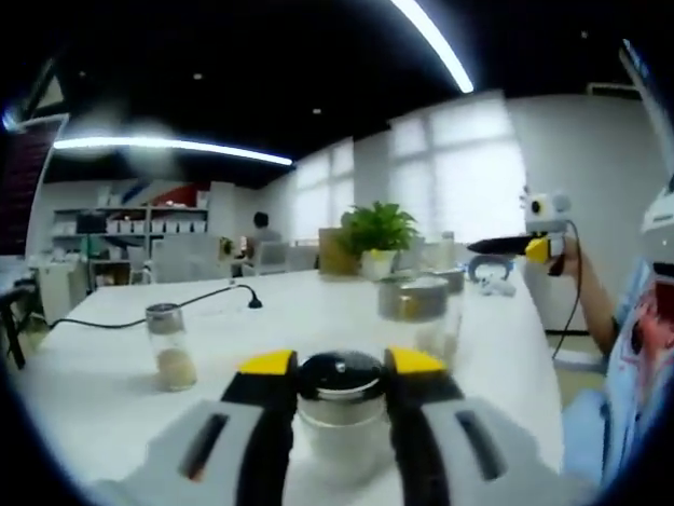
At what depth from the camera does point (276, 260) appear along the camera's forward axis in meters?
2.600

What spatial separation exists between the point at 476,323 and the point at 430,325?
318mm

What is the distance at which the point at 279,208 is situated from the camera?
4917 millimetres

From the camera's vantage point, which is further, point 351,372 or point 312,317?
point 312,317

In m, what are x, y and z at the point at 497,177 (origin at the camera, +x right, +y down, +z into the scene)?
(1.708, -0.806, 1.855)

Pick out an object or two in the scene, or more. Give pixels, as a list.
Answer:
- counter (110, 391)

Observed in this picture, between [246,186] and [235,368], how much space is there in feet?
18.636

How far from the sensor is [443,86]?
209.9 centimetres

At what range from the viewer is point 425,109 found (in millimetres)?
2376

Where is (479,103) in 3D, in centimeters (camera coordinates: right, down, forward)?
(168.9, -179.6, 184.0)

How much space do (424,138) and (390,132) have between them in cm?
55.3

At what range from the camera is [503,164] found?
5.869 feet

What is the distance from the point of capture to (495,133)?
5.858 feet

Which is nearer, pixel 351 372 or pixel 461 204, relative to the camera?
pixel 351 372

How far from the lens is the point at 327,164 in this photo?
12.344ft

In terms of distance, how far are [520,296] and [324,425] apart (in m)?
0.686

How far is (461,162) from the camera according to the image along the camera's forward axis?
214.3 centimetres

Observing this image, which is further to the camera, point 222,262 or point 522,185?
point 222,262
